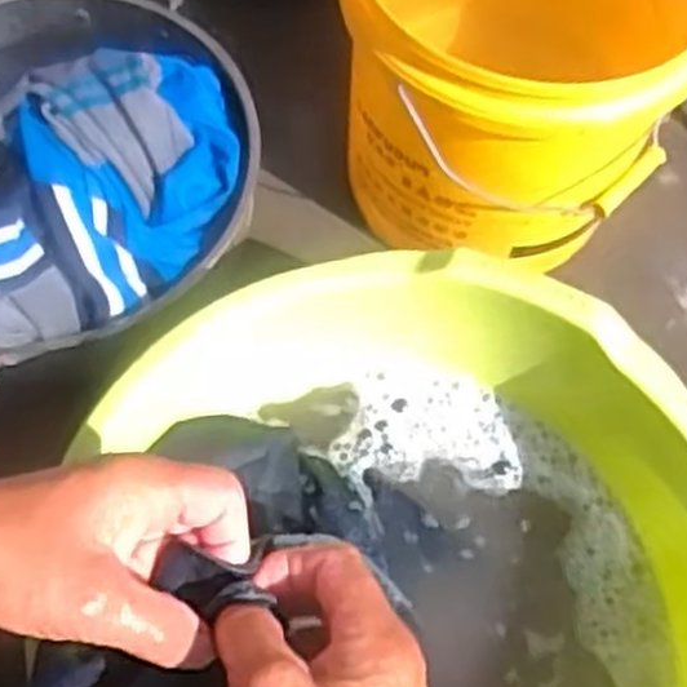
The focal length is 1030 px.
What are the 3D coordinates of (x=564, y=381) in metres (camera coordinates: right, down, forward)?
(0.160, 0.026, 0.783)

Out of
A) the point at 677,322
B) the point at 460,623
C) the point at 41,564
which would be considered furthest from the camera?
the point at 677,322

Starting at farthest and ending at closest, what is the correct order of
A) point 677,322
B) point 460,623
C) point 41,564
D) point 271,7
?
point 271,7, point 677,322, point 460,623, point 41,564

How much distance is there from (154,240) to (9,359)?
0.136m

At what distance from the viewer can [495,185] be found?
76.1 centimetres

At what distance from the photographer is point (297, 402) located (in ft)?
2.457

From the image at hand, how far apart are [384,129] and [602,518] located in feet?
1.033

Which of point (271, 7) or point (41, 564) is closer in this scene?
point (41, 564)

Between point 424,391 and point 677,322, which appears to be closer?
point 424,391

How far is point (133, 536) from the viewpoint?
1.284 feet

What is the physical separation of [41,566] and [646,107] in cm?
50.6

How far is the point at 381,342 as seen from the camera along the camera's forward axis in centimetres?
72.4

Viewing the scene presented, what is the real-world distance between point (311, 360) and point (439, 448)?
0.350 ft

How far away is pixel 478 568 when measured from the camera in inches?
27.86

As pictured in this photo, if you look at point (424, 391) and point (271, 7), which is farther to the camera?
point (271, 7)

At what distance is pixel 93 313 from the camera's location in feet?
2.317

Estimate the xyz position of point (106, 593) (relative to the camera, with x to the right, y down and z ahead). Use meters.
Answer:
(-0.084, 0.087, 0.367)

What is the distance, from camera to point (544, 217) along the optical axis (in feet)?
2.636

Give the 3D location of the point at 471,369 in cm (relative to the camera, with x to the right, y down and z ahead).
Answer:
(8.8, 1.7, 74.1)

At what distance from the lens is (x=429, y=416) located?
2.443 feet

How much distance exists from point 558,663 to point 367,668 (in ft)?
1.118

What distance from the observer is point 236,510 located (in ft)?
1.377

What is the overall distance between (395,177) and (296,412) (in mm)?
210
